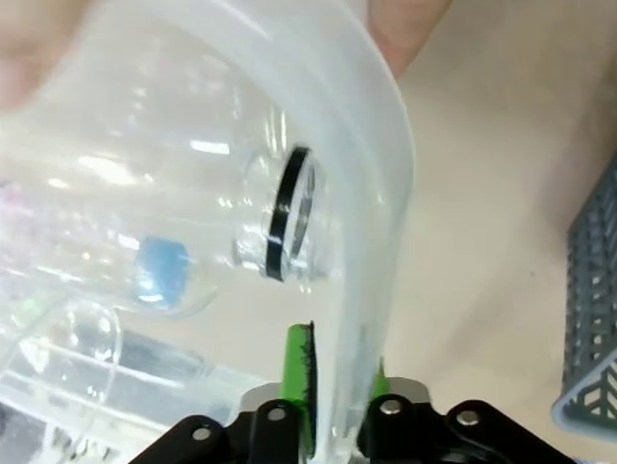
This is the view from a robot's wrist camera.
Question: What's the distance to the surface at (606,191) from the camera position? [m]
Answer: 0.243 m

Question: Does the surface at (162,453) or the surface at (426,248) sit farther from the camera?
Answer: the surface at (426,248)

Question: Please tell me whether the surface at (421,181) or the surface at (598,428) is farther from the camera.
Answer: the surface at (421,181)

Question: I need to know if the surface at (433,109) is closer than 0.11 m to the camera.
Answer: no

Question: So how far is the surface at (162,453) from the surface at (598,428)? [m]
Answer: 0.237 m

Question: What is the depth value of the surface at (478,83)? [m]
Answer: 0.243 m

Question: What's the 3D distance the surface at (421,181) to the surface at (426,248)? [m]
Answer: 0.059 m

Question: Measure the surface at (606,191) to the surface at (433,109), straight line. [m]
Answer: 0.111 m

